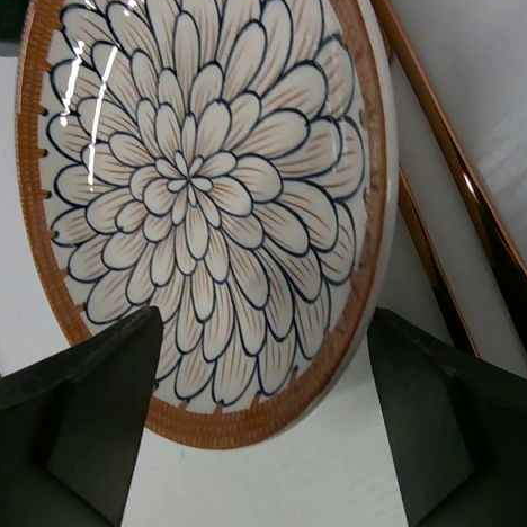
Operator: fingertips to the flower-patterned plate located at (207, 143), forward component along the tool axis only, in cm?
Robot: 6.7 cm
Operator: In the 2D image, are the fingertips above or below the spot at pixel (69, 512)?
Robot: Above
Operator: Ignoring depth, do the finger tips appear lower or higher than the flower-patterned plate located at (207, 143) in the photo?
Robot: Lower
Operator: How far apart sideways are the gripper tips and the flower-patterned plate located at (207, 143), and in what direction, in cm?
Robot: Left 2.2 cm
